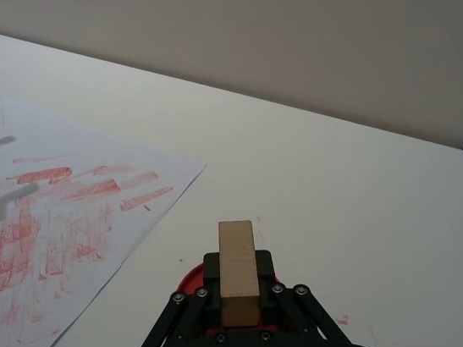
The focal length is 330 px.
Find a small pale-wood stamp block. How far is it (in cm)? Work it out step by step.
Position in the image: (238, 269)
Opposite edges: (219, 274), (256, 273)
Size in the image = sqrt((256 - 219)**2 + (274 - 273)**2) = 37 px
Actual size ~ 1.7 cm
Depth = focal length * actual size / size in the image = 330 * 1.7 / 37 = 15.2 cm
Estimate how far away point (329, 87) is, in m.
0.357
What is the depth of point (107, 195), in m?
0.257
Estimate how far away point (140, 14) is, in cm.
40.1
